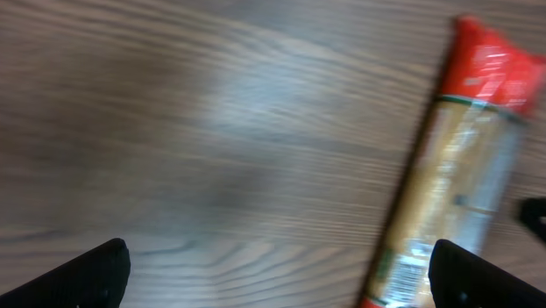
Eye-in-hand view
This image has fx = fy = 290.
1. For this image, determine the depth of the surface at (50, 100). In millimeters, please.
Approx. 178 mm.
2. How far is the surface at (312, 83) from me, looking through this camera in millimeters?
Approx. 216 mm.
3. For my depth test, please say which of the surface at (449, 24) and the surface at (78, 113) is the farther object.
The surface at (449, 24).
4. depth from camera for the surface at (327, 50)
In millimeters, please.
Approx. 214 mm.
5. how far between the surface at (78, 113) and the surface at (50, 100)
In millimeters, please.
Approx. 17 mm.
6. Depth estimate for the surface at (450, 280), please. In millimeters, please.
Approx. 82 mm.
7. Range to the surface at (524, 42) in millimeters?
Approx. 255 mm.
